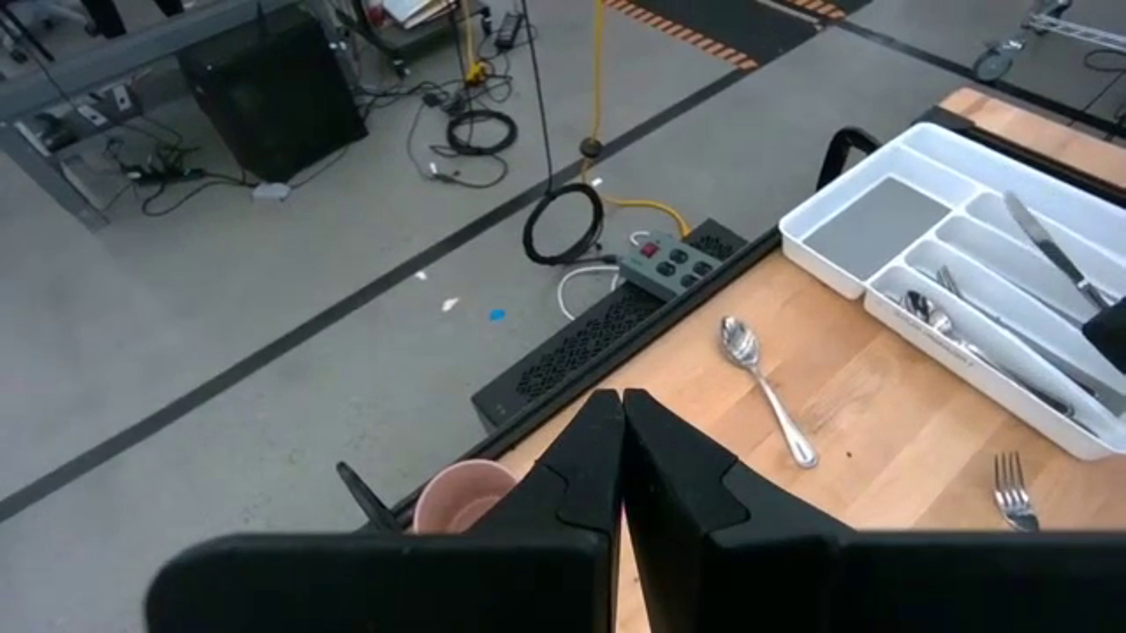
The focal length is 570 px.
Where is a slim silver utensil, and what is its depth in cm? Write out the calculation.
Pixel: (736, 336)
Edges: (726, 316), (804, 466)
Size in the image = sqrt((804 - 726)**2 + (466 - 316)**2) = 169 px
Physical size ~ 17.5 cm
Depth = focal length * physical size / size in the image = 570 * 17.5 / 169 = 59.0 cm
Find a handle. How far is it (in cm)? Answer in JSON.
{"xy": [799, 445], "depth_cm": 56.2}
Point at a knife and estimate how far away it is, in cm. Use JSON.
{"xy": [1058, 254], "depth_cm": 60.3}
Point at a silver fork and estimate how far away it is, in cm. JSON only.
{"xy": [1014, 502], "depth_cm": 51.0}
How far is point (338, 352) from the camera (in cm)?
176.4
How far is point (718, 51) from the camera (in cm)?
252.7
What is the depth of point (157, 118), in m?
2.546
